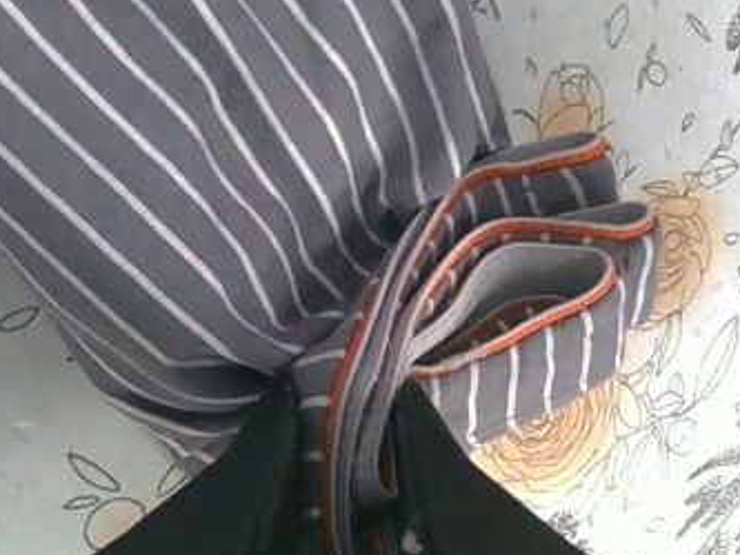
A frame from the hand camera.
[request] The point at (x=398, y=225) nearer to the lens than the point at (x=545, y=16)?
[reply] yes
[request] Find the distance between the point at (x=312, y=7) and the point at (x=18, y=83). I need it in cm.
[reply] 4.2 cm
[request] Which one is farther, camera-wise: the point at (x=503, y=231) or the point at (x=727, y=420)?
[reply] the point at (x=727, y=420)
